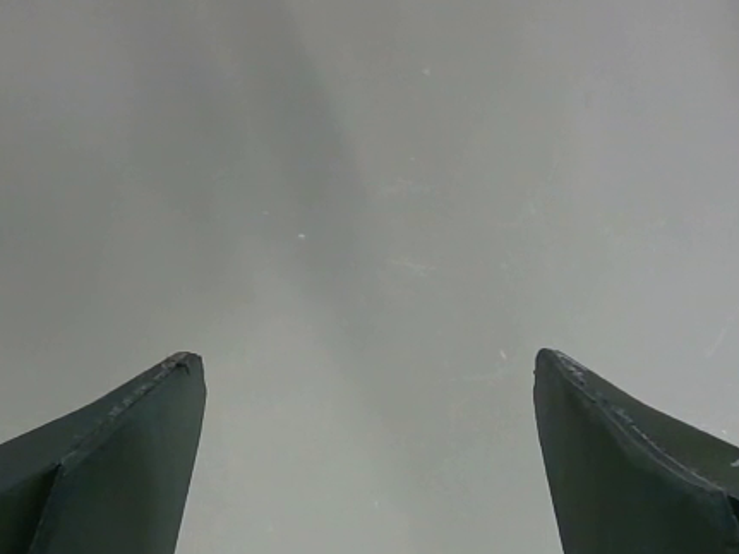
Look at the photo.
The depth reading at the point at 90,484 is 8.9 cm.
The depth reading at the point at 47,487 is 7.9 cm.
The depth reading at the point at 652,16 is 27.1 cm.
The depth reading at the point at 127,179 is 21.8 cm.
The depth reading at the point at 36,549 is 7.6 cm.
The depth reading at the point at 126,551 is 10.2 cm.
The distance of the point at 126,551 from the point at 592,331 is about 23.0 cm.
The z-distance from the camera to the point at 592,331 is 28.8 cm.
